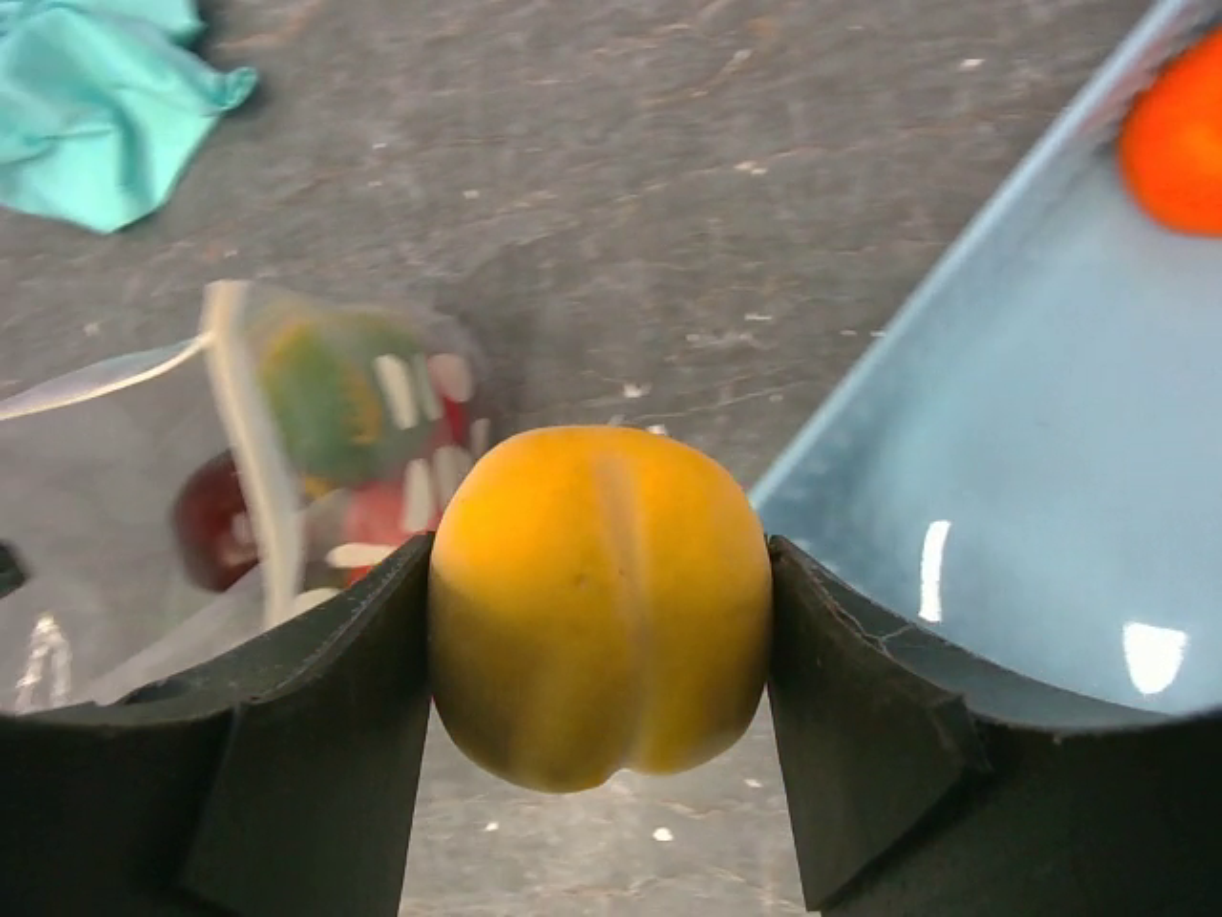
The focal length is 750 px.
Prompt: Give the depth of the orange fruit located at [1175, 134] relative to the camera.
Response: 0.270 meters.

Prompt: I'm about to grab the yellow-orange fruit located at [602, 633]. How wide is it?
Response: 0.055 meters.

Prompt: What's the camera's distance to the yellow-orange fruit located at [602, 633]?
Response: 0.108 meters.

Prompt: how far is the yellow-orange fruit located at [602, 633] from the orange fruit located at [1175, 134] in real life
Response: 0.301 meters.

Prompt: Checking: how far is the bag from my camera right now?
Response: 0.232 meters.

